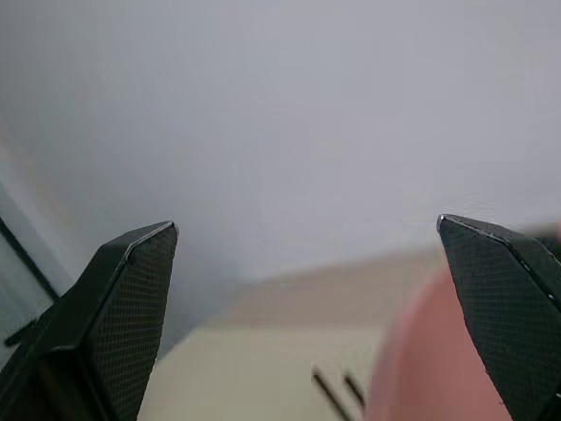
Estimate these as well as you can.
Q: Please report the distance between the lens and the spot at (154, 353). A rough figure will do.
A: about 80 mm
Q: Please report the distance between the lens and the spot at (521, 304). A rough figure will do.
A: about 70 mm
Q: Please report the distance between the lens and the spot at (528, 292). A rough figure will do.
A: about 68 mm
